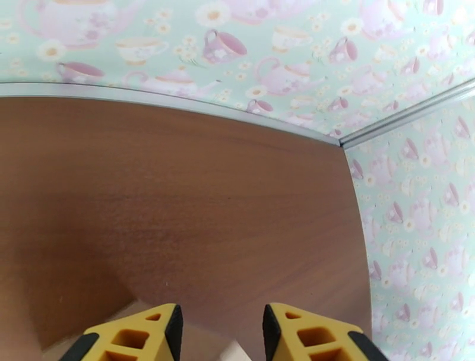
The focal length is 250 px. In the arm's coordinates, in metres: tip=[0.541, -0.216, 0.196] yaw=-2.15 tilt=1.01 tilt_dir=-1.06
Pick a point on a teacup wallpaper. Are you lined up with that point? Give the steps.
Teacup wallpaper: pixel (327, 66)
Where the gripper would land if lowered straight down: (119, 285)
Gap right in the picture ~ 0.221 m
Gap up in the picture ~ 0.320 m
Picture right, in the arm's axes = (cos(yaw), sin(yaw)) = (cos(-2.15), sin(-2.15)) = (-0.547, -0.837)
Picture up, in the arm's axes = (-sin(yaw), cos(yaw)) = (0.837, -0.547)
Move = gap right * picture right + gap up * picture up = 0.221 * (-0.547, -0.837) + 0.320 * (0.837, -0.547) = (0.147, -0.360) m
New position = tip + move = (0.541, -0.216) + (0.147, -0.360) = (0.688, -0.576) m
Distance to move = sqrt(0.147**2 + (-0.360)**2) = 0.389 m
Lined up (within 0.02 m)? 0.389 >= 0.02, so no
